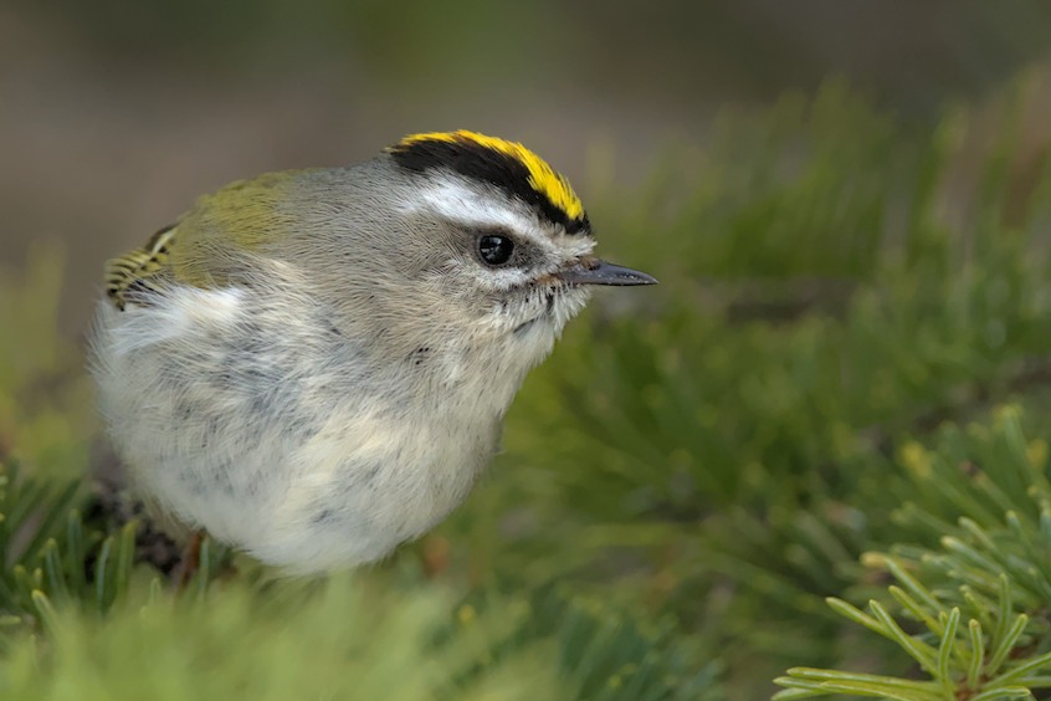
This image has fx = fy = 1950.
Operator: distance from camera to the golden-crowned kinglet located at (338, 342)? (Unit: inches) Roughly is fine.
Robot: From the lens, the golden-crowned kinglet located at (338, 342) is about 7 inches away.
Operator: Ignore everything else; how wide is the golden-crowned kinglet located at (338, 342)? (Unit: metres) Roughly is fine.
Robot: The physical width of the golden-crowned kinglet located at (338, 342) comes out to 0.05 metres.
